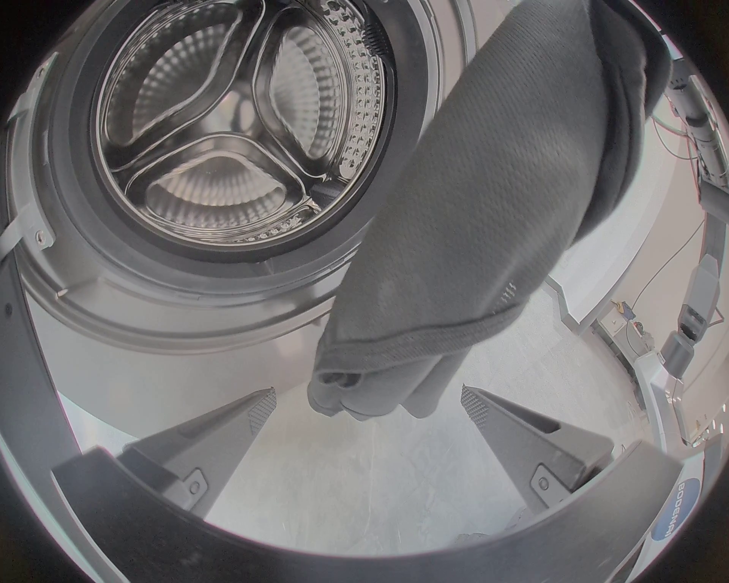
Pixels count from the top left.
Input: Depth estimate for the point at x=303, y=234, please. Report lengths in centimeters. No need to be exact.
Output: 25 centimeters
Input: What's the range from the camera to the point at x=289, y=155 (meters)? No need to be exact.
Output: 0.36 meters
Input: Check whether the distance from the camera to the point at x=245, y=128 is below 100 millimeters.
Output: no
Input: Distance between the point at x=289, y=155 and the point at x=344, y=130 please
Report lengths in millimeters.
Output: 140 millimeters
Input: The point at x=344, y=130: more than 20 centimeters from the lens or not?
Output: yes
